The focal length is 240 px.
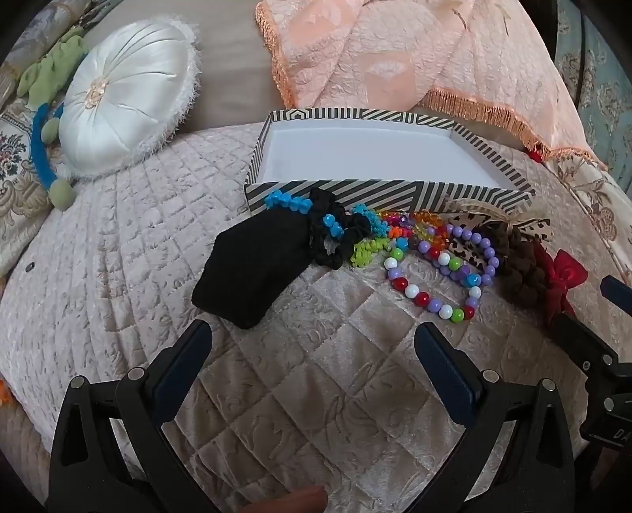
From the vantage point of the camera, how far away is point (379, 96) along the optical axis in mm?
379

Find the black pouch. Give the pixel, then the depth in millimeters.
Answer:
[252, 268], 131 millimeters

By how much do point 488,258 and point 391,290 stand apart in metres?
0.092

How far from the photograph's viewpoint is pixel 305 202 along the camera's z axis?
0.550 ft

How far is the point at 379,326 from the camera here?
0.141 meters

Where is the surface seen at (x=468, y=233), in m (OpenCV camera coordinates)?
(0.132, -0.021, 0.175)

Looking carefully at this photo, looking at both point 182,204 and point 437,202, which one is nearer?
point 437,202

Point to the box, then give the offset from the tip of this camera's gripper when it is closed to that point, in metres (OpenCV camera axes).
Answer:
[395, 191], offset (0.071, -0.092, 0.066)

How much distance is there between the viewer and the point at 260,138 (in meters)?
0.257

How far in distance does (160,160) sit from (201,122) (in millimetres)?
197

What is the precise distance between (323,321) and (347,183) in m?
0.109

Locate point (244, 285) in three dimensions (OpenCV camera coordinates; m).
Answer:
(-0.036, 0.014, 0.126)

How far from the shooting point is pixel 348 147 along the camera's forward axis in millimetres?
303

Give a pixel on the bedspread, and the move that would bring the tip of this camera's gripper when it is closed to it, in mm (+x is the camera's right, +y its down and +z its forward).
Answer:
(118, 276), offset (-177, -19, 39)

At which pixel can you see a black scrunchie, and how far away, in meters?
(336, 233), 0.169 meters

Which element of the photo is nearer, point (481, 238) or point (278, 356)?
point (278, 356)

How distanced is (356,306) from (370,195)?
99 mm

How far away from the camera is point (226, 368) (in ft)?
0.407

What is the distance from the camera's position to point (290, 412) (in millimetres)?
109

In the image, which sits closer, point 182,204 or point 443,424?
point 443,424

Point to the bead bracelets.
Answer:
(439,272)

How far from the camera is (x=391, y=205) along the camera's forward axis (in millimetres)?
208
